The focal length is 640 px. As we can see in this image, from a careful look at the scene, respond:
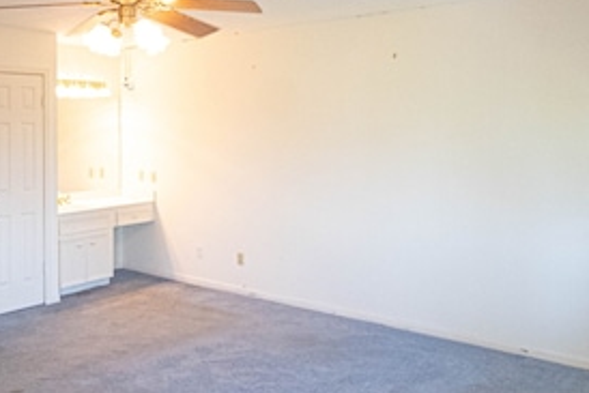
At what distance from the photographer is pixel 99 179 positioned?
690cm

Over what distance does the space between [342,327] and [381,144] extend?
1471 mm

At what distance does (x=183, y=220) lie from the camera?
644 cm

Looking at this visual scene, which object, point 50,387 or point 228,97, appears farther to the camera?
point 228,97

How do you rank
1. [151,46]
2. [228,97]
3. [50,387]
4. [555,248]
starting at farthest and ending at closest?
[228,97] → [555,248] → [50,387] → [151,46]

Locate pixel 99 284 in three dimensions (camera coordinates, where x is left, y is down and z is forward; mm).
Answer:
(1914, 868, 6138)

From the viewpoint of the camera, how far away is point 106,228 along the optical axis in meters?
6.09

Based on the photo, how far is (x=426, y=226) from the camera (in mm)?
5266

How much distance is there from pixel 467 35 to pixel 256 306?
9.11 ft

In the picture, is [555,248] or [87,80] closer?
[555,248]

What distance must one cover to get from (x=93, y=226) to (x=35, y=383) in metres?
2.36

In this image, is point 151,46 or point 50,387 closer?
point 151,46

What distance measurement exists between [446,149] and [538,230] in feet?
2.70

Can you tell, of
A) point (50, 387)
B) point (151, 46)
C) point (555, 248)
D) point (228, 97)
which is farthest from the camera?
point (228, 97)

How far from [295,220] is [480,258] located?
4.96 ft

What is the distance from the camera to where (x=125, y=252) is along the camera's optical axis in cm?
691

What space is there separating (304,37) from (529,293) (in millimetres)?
2588

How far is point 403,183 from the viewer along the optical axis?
5.32 meters

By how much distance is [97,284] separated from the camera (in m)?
6.11

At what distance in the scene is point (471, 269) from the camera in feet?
16.8

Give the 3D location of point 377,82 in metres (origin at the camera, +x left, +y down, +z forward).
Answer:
(-0.62, -0.92, 5.32)

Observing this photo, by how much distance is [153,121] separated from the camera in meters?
6.54

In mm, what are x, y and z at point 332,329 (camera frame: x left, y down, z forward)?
(-245, 1020, 5247)
